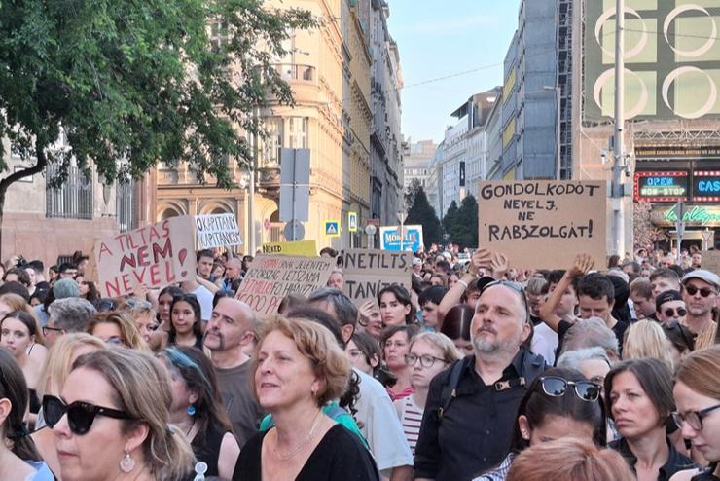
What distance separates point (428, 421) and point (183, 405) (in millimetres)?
1124

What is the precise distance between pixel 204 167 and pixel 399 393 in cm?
1162

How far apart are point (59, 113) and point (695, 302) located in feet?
28.9

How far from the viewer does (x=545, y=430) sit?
393 centimetres

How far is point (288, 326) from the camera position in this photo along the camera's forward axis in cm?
414

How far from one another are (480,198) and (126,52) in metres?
5.22

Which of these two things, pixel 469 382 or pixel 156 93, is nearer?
pixel 469 382

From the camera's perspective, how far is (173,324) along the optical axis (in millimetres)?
8055

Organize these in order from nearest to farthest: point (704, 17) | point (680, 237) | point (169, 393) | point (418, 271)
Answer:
1. point (169, 393)
2. point (418, 271)
3. point (680, 237)
4. point (704, 17)

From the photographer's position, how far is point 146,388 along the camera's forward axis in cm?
345

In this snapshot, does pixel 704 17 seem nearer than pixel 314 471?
No

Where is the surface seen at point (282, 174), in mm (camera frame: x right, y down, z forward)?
(-973, -826, 13367)

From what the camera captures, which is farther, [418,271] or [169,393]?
[418,271]

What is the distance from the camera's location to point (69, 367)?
5.08m

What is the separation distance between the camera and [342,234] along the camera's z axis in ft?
205

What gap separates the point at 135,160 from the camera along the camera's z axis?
50.5 ft

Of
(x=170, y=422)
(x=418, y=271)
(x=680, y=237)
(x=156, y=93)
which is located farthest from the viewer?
(x=680, y=237)

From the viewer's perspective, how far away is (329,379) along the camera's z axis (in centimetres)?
410

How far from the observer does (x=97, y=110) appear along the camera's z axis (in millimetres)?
12844

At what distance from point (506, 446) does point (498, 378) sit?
328mm

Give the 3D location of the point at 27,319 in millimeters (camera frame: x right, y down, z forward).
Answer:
(-2197, 524, 7023)

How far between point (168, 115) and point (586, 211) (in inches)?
353

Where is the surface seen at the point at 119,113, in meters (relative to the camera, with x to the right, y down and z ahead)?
(-2.92, -1.54, 12.89)
